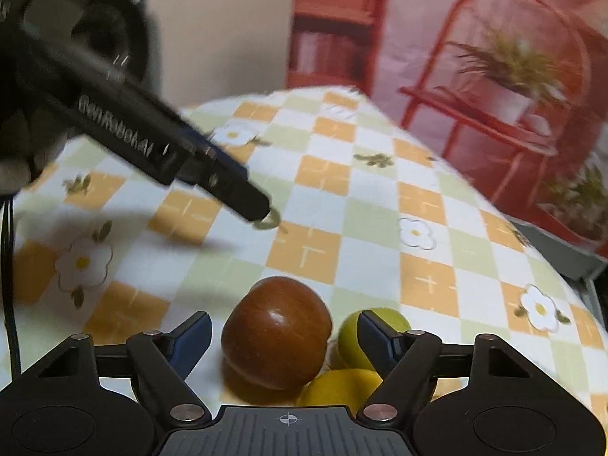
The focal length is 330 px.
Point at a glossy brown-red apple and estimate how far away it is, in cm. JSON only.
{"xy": [275, 334], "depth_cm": 15.7}
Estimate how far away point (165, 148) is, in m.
0.108
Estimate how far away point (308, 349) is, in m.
0.159
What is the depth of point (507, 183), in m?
0.730
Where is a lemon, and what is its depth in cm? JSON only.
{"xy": [341, 387], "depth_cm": 14.8}
